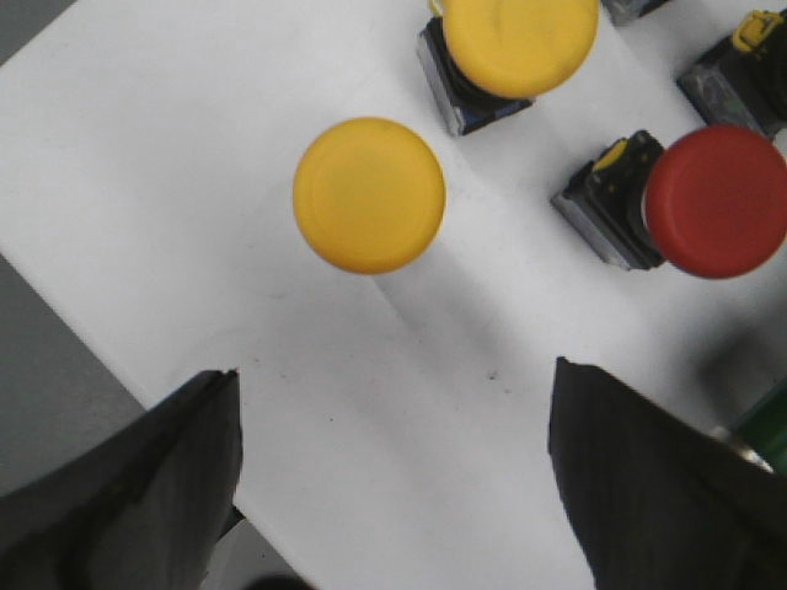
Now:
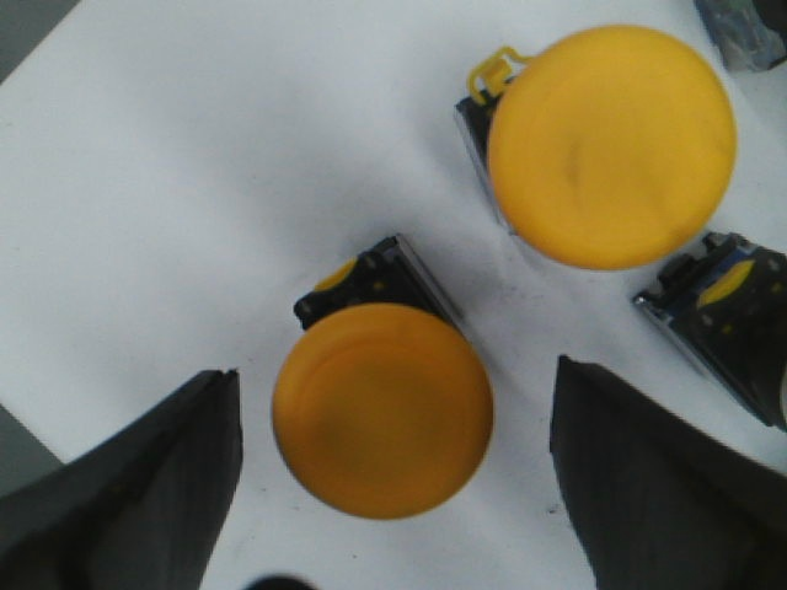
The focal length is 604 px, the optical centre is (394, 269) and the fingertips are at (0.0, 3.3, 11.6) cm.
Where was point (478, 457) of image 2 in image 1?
[435, 227]
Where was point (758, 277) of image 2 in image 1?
[631, 147]
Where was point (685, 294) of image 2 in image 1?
[585, 175]
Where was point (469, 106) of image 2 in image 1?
[430, 24]
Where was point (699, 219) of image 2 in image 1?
[575, 58]
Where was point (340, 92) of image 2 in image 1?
[329, 31]
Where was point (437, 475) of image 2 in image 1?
[407, 233]
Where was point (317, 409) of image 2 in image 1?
[327, 188]
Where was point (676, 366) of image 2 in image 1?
[584, 255]
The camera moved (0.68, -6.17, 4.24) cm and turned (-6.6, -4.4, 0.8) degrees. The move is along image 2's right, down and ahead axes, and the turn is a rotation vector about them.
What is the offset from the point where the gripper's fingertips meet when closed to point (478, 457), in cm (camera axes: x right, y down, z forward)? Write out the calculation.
Match in image 1: (435, 227)
Lens distortion: small
Without the rotation = (435, 227) rotated by (6.6, 4.4, -0.8) degrees = (482, 155)
Disparity in y = 155 - 457 = -302 px
Pixels from centre = 155 - 269 = -114 px
Depth = (focal length · move down - pixels from centre · move ahead) / disparity = (604 · (-6.17) - (-114) · 4.24) / (-302) = (-3726.68 - (-483.36)) / (-302) = -3243.32 / (-302) = 10.7 cm
Right of the camera = (x - centre x) · depth / focal length = (478 - 394) · 10.7 / 604 = 1.5 cm
Down from the camera = (y - centre y) · depth / focal length = (457 - 269) · 10.7 / 604 = 3.3 cm
Offset = (right, down, depth) - fingertips = (1.5, 3.3, 10.7) - (0.0, 3.3, 11.6) = (1.5, 0.0, -0.9) cm
Is that point where the fingertips would close? yes
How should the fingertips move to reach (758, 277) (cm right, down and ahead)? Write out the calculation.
Match in image 1: (631, 147)
Lens distortion: small
Without the rotation = (631, 147) rotated by (6.6, 4.4, -0.8) degrees = (693, 63)
Disparity in y = 63 - 277 = -214 px
Pixels from centre = 63 - 269 = -206 px
Depth = (focal length · move down - pixels from centre · move ahead) / disparity = (604 · (-6.17) - (-206) · 4.24) / (-214) = (-3726.68 - (-873.44)) / (-214) = -2853.24 / (-214) = 13.3 cm
Right of the camera = (x - centre x) · depth / focal length = (758 - 394) · 13.3 / 604 = 8.0 cm
Down from the camera = (y - centre y) · depth / focal length = (277 - 269) · 13.3 / 604 = 0.2 cm
Offset = (right, down, depth) - fingertips = (8.0, 0.2, 13.3) - (0.0, 3.3, 11.6) = (8.0, -3.1, 1.7) cm
Is that point where the fingertips would close? no
